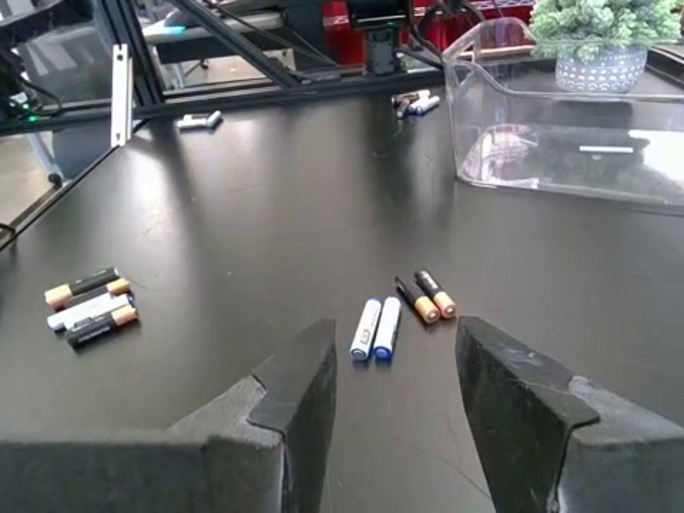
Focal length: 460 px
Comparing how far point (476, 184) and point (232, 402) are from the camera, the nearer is point (232, 402).
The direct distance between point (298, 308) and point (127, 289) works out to 5.2 in.
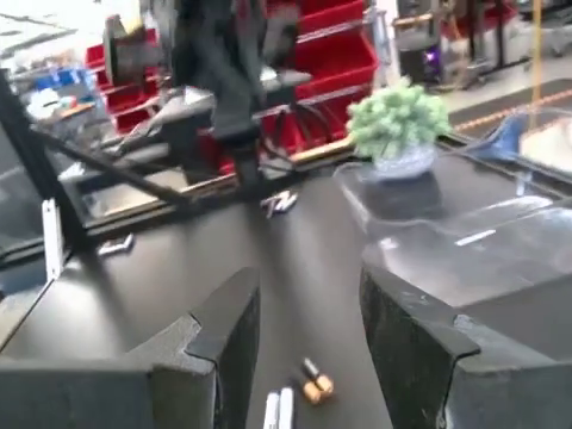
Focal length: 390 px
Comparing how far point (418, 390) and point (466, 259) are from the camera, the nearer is point (418, 390).
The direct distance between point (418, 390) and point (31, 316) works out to 24.1 in.
